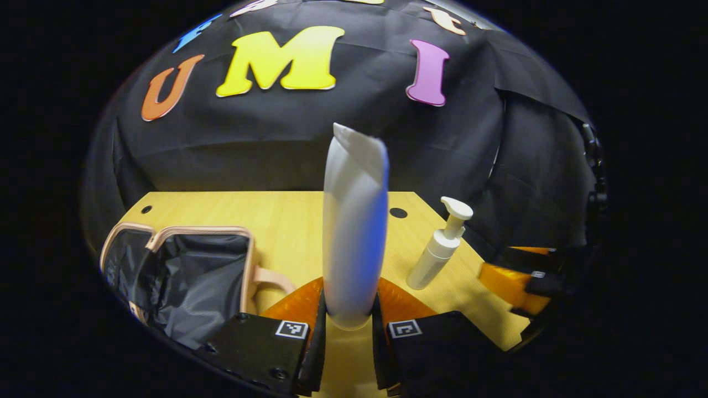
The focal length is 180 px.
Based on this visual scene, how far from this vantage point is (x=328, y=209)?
0.08 metres

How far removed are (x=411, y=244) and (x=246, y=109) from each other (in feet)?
1.78

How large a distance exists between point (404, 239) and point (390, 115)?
1.179 feet

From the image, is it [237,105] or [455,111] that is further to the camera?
[455,111]

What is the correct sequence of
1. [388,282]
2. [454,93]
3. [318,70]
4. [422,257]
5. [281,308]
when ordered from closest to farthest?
[281,308]
[388,282]
[422,257]
[318,70]
[454,93]

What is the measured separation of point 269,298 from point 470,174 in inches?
28.48

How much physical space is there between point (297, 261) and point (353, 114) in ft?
1.31

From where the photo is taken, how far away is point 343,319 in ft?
0.31

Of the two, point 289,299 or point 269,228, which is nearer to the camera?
point 289,299

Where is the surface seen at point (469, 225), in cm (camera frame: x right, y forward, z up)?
(53.5, 67.5, -13.0)

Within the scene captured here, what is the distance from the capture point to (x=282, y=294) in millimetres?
206

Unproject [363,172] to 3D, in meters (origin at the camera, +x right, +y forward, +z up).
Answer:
(0.004, 0.070, 0.013)

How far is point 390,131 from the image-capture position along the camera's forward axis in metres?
0.44

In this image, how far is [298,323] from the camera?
2.56 inches

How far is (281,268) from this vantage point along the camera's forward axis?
25.5cm

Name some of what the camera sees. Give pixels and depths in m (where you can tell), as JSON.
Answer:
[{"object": "tall white tube", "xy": [354, 221], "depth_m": 0.074}, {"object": "white pump bottle", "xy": [440, 255], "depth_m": 0.197}, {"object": "small tan suitcase", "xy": [183, 271]}]

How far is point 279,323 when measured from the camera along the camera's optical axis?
0.06 metres

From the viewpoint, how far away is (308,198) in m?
0.47
